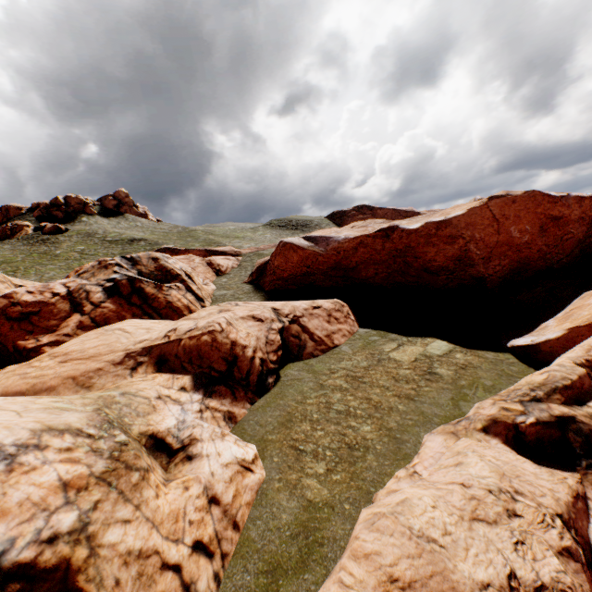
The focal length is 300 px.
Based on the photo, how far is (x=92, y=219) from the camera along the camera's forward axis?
64.1 meters

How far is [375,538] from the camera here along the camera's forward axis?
23.7 ft

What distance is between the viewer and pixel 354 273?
102ft

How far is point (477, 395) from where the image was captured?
15.4 meters

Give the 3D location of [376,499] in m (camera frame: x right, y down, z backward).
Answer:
(2.77, 6.97, -10.12)

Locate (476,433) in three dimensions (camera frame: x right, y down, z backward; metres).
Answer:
(6.85, 5.20, -11.21)

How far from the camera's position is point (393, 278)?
3075 cm

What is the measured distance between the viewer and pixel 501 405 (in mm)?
11328

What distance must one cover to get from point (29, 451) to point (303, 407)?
10.5 meters

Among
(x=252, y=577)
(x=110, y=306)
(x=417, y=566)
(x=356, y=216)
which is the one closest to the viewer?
(x=417, y=566)

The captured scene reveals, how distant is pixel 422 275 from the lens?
29406mm

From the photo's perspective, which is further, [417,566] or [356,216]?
[356,216]

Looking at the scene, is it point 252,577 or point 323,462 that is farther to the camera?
point 323,462

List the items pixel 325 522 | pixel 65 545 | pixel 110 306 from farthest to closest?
pixel 110 306 > pixel 325 522 > pixel 65 545

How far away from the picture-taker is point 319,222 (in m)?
73.0

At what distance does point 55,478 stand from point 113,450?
1.52 m

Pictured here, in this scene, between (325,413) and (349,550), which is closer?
(349,550)

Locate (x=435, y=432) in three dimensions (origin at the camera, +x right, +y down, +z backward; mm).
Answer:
(5978, 5859, -12711)

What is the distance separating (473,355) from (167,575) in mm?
18774

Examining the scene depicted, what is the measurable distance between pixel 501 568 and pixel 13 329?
1014 inches

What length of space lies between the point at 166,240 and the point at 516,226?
5565 cm

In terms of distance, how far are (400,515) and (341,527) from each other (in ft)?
9.57

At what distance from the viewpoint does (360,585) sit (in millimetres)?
6520
